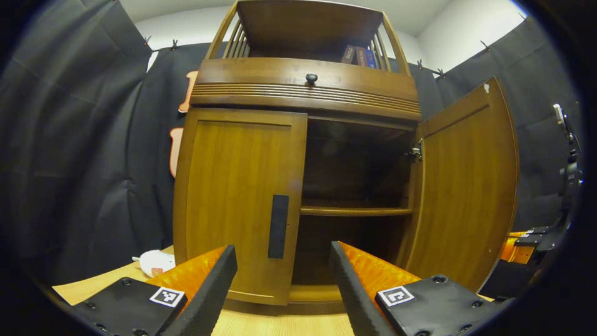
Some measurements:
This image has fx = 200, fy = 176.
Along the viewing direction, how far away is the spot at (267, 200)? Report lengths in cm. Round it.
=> Around 41 cm.
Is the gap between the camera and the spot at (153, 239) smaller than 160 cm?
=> yes
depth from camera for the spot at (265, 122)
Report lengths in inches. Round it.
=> Somewhere near 17 in.
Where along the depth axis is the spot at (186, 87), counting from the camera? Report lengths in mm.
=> I'd say 920 mm.
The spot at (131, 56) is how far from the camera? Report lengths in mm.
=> Its depth is about 702 mm.
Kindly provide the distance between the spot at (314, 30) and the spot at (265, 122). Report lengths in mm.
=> Somewhere around 650 mm.
